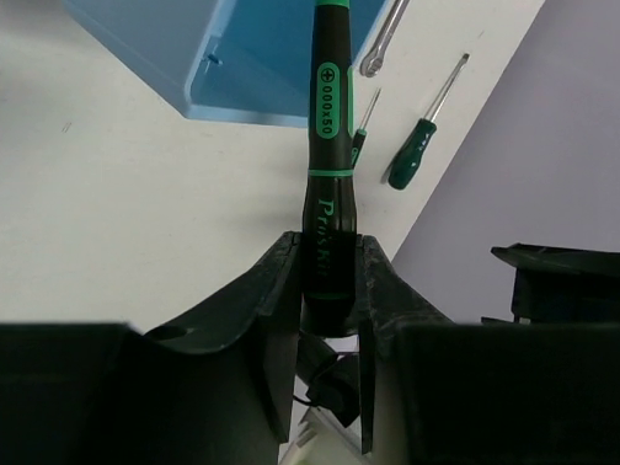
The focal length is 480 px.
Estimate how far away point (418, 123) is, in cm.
63.0
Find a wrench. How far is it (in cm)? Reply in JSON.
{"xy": [372, 64], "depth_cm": 46.8}
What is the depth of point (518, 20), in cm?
71.0
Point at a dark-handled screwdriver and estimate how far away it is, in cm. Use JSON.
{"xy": [404, 166], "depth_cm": 63.1}
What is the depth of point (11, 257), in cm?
29.1
